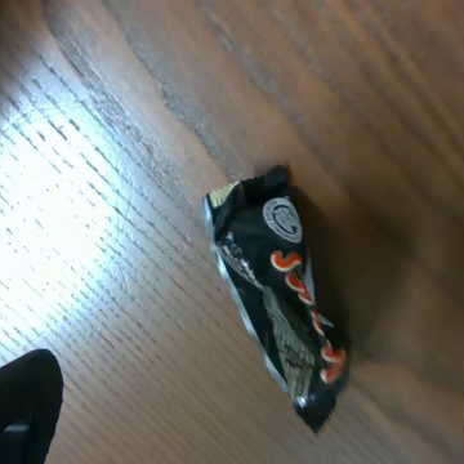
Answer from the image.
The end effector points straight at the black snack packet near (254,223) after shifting 0.3 centimeters left and 2.1 centimeters up.
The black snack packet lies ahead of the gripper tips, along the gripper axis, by 4.3 centimeters.
